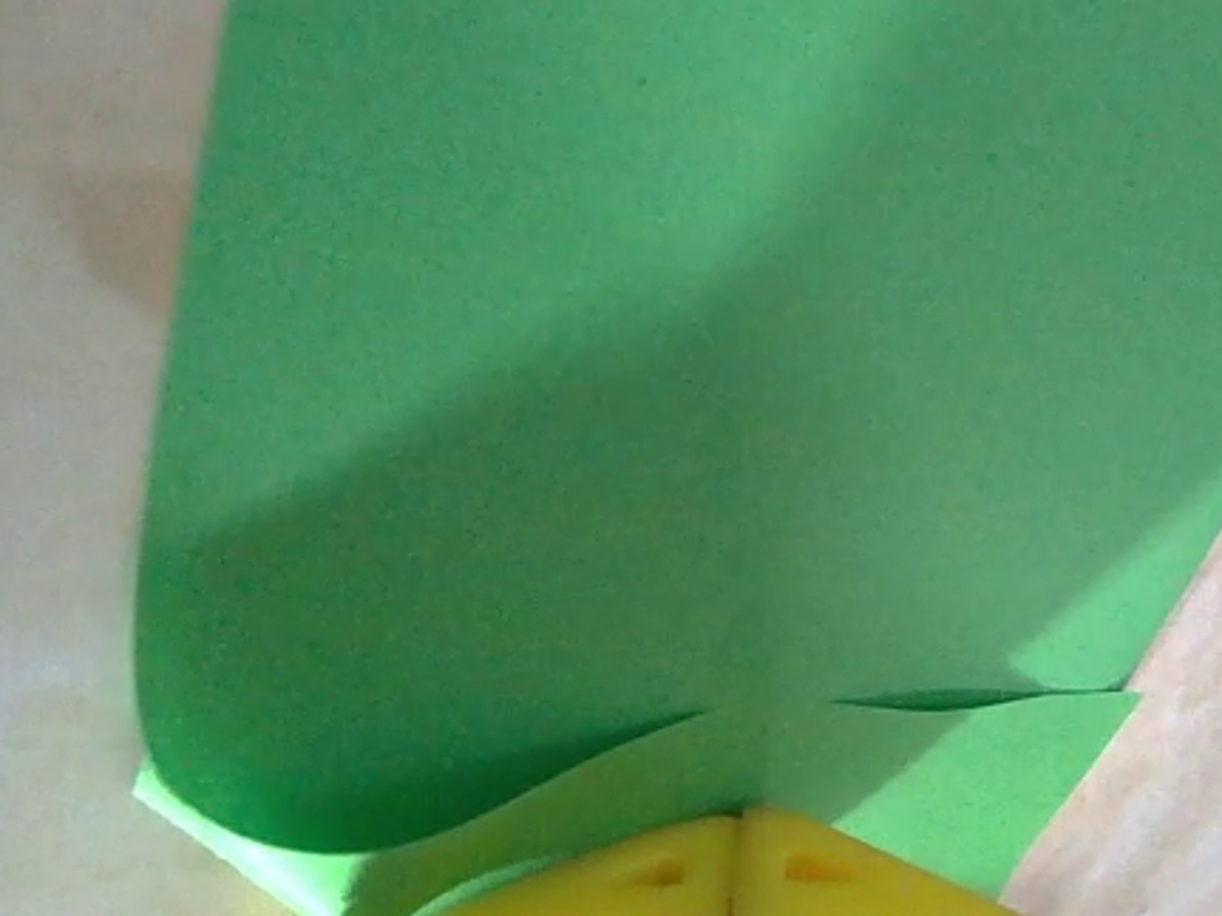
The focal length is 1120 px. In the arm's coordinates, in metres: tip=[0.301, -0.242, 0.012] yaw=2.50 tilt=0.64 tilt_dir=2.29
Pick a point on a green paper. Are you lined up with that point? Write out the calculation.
Green paper: at (1010, 755)
Spot straight below the gripper: (727, 866)
Error right in the picture ≈ 0.035 m
Error up in the picture ≈ -0.008 m (measured parallel to the ground, though from here the point appears above the landing spot)
Picture right, in the arm's axes = (cos(yaw), sin(yaw)) = (cos(2.50), sin(2.50)) = (-0.801, 0.598)
Picture up, in the arm's axes = (-sin(yaw), cos(yaw)) = (-0.598, -0.801)
Move = error right × picture right + error up × picture up = 0.035 × (-0.801, 0.598) + (-0.008) × (-0.598, -0.801) = (-0.023, 0.027) m
Goal = tip + move = (0.301, -0.242) + (-0.023, 0.027) = (0.278, -0.215) m
Distance to move = √((-0.023)² + 0.027²) = 0.035 m
Lined up (within 0.02 m)? 0.035 ≥ 0.02, so no
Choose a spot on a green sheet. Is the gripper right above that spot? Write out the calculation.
Green sheet: at (789, 231)
Spot straight below the gripper: (727, 866)
Error right in the picture ≈ 0.003 m
Error up in the picture ≈ 0.056 m
Picture right, in the arm's axes = (cos(yaw), sin(yaw)) = (cos(2.50), sin(2.50)) = (-0.801, 0.598)
Picture up, in the arm's axes = (-sin(yaw), cos(yaw)) = (-0.598, -0.801)
Move = error right × picture right + error up × picture up = 0.003 × (-0.801, 0.598) + 0.056 × (-0.598, -0.801) = (-0.036, -0.043) m
Goal = tip + move = (0.301, -0.242) + (-0.036, -0.043) = (0.265, -0.285) m
Distance to move = √((-0.036)² + (-0.043)²) = 0.056 m
Lined up (within 0.02 m)? 0.056 ≥ 0.02, so no
